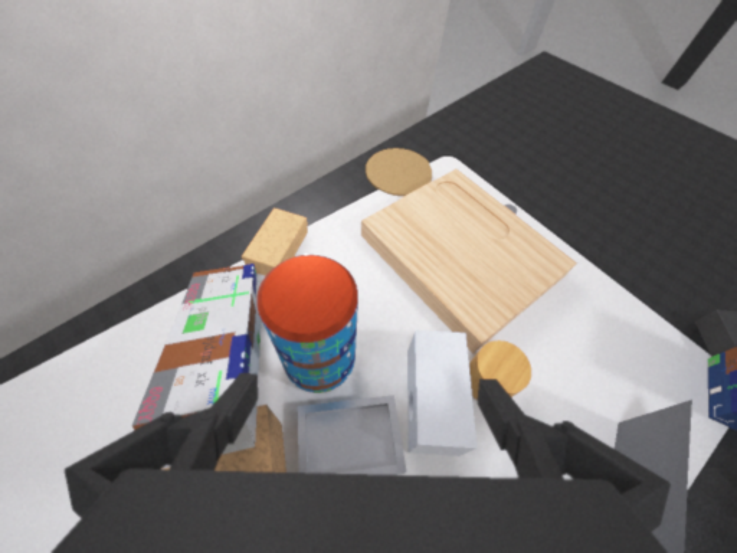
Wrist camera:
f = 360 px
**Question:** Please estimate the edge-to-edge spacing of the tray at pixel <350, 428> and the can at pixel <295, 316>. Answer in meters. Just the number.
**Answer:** 0.01

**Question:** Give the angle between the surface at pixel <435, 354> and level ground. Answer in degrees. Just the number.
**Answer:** 0

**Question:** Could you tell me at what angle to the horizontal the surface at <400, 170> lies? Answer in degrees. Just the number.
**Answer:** 0

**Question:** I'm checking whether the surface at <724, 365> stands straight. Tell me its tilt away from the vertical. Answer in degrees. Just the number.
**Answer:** 0

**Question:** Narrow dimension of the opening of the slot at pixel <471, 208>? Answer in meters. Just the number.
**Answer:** 0.03

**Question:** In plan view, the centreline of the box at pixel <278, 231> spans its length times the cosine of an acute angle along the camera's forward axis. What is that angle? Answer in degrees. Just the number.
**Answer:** 14

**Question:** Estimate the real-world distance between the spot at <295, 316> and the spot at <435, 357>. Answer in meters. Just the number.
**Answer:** 0.13

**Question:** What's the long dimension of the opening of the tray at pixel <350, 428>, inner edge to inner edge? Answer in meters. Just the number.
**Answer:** 0.07

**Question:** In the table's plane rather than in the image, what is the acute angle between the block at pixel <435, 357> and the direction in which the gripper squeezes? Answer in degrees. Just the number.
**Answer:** 88

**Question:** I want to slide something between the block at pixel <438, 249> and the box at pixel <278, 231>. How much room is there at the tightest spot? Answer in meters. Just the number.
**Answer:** 0.06

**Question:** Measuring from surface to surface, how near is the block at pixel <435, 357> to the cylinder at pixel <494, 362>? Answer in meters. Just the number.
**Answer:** 0.01

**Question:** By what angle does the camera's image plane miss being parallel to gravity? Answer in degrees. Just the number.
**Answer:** 57

